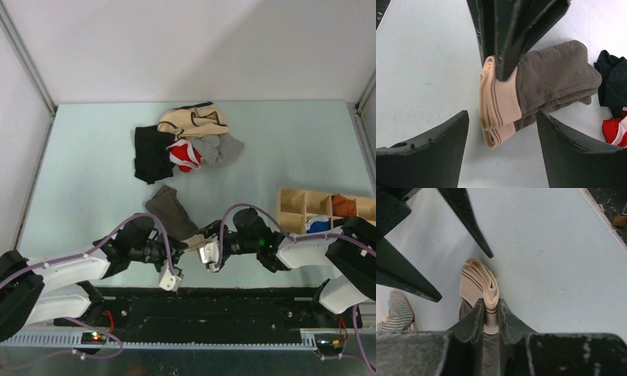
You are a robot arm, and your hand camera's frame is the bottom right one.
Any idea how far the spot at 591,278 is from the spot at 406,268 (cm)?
15.0

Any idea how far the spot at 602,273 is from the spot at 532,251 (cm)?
6.0

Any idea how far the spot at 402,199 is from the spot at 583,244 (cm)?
14.9

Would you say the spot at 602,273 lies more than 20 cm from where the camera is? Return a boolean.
False

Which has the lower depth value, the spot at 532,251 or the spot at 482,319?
spot at 482,319

